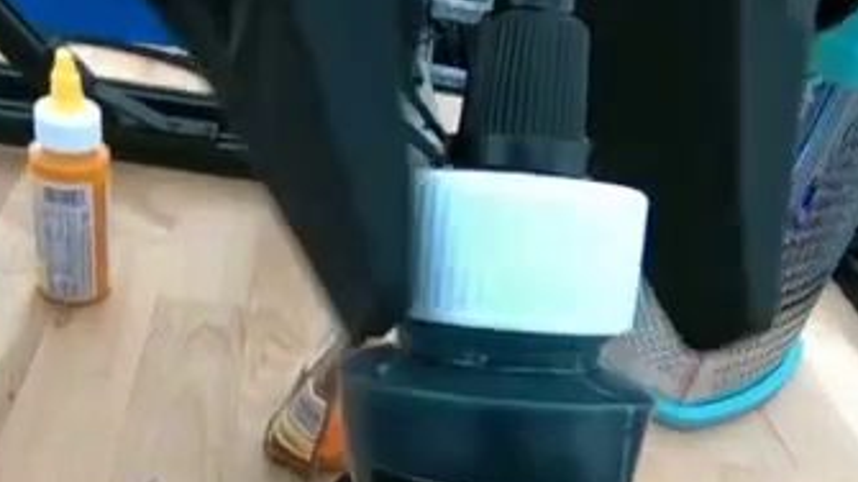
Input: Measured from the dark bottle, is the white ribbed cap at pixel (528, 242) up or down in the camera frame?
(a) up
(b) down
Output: a
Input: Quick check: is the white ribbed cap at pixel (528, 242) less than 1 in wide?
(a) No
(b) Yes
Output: b
